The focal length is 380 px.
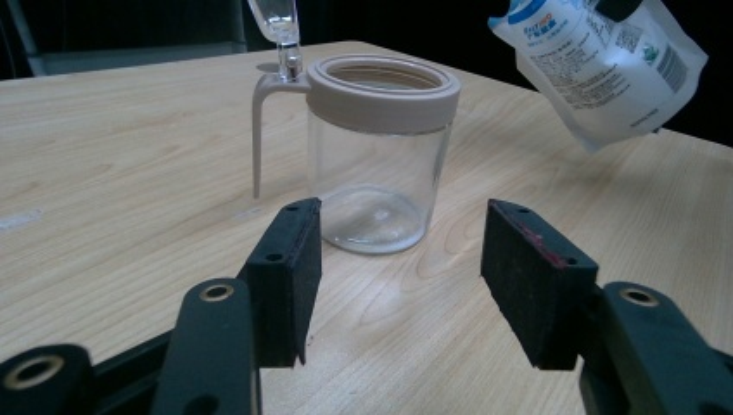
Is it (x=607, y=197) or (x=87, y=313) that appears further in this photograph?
(x=607, y=197)

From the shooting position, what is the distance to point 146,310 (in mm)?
171

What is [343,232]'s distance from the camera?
21.2 centimetres

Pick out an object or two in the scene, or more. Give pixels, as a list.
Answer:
- glass jar (381, 156)

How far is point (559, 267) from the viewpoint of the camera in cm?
7.1

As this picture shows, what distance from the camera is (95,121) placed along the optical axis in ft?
1.065

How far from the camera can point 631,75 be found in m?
0.262

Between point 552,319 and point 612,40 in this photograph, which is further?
point 612,40

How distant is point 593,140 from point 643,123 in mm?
36

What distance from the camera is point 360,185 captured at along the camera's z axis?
0.193 m

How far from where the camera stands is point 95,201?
23.4 centimetres

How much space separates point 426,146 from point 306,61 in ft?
1.399

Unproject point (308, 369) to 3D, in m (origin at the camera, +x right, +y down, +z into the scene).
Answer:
(-0.024, 0.067, 0.155)

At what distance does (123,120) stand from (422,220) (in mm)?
287

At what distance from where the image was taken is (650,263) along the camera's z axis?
9.24 inches

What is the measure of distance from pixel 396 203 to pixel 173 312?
119mm

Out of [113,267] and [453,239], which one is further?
[453,239]

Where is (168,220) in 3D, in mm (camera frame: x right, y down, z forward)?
(-119, 7, 225)
